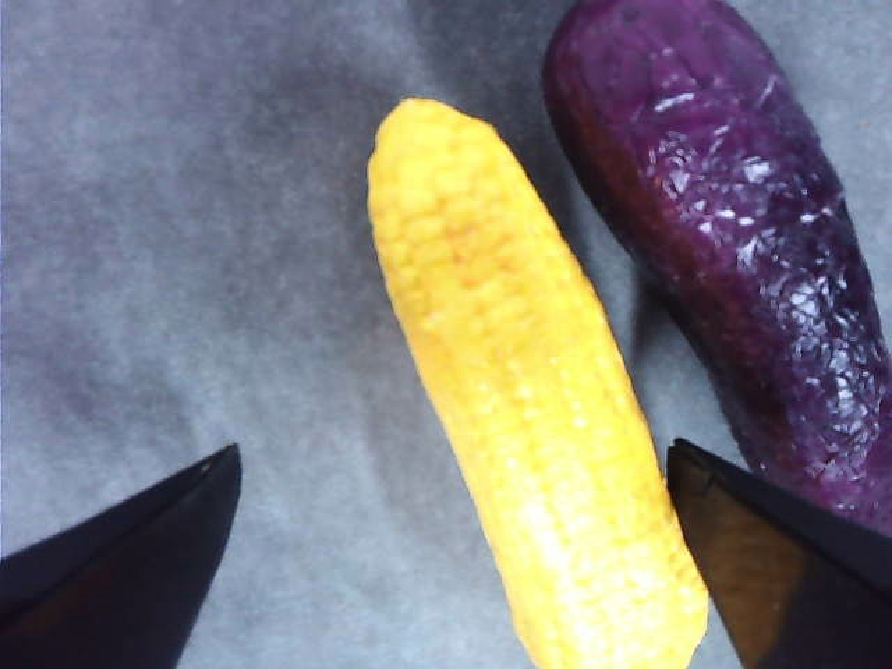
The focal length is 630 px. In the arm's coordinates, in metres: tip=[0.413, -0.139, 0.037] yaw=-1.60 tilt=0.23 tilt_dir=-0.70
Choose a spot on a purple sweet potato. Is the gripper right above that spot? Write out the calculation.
Purple sweet potato: at (725, 237)
Where the gripper would land: (443, 428)
Error right in the picture ≈ 0.047 m
Error up in the picture ≈ 0.046 m
Picture right, in the arm's axes = (cos(yaw), sin(yaw)) = (cos(-1.60), sin(-1.60)) = (-0.029, -1.000)
Picture up, in the arm's axes = (-sin(yaw), cos(yaw)) = (1.000, -0.029)
Move = error right × picture right + error up × picture up = 0.047 × (-0.029, -1.000) + 0.046 × (1.000, -0.029) = (0.045, -0.048) m
Goal = tip + move = (0.413, -0.139) + (0.045, -0.048) = (0.458, -0.187) m
Length of the move = √(0.045² + (-0.048)²) = 0.066 m
Lined up (within 0.02 m)? 0.066 ≥ 0.02, so no
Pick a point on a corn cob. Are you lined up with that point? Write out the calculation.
Corn cob: at (530, 392)
Where the gripper would land: (443, 428)
Error right in the picture ≈ 0.010 m
Error up in the picture ≈ 0.020 m
Picture right, in the arm's axes = (cos(yaw), sin(yaw)) = (cos(-1.60), sin(-1.60)) = (-0.029, -1.000)
Picture up, in the arm's axes = (-sin(yaw), cos(yaw)) = (1.000, -0.029)
Move = error right × picture right + error up × picture up = 0.010 × (-0.029, -1.000) + 0.020 × (1.000, -0.029) = (0.020, -0.011) m
Goal = tip + move = (0.413, -0.139) + (0.020, -0.011) = (0.433, -0.150) m
Length of the move = √(0.020² + (-0.011)²) = 0.023 m
Lined up (within 0.02 m)? 0.023 ≥ 0.02, so no
